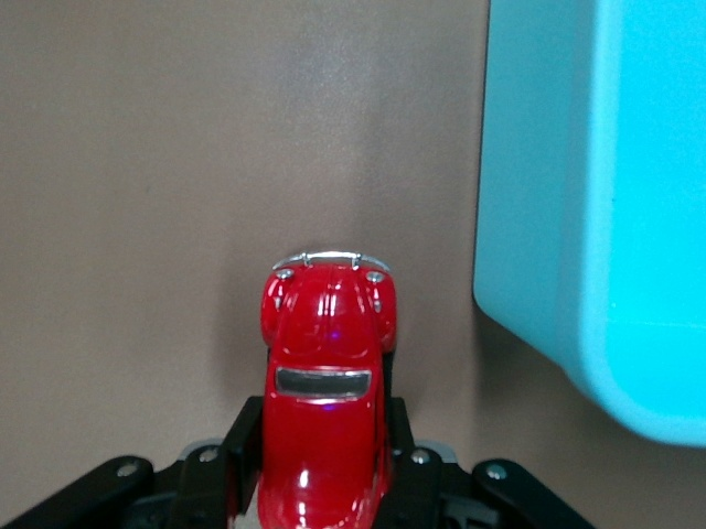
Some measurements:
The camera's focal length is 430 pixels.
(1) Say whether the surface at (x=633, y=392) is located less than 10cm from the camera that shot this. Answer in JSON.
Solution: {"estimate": true}
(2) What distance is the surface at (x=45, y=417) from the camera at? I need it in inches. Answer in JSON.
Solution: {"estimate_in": 7}
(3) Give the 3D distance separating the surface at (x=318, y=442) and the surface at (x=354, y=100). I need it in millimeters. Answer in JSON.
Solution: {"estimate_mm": 126}
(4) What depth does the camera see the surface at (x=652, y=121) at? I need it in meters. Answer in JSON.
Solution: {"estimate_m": 0.17}
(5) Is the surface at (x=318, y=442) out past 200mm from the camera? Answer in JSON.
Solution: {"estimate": false}
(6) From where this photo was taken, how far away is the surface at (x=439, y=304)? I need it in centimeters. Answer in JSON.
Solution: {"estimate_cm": 17}
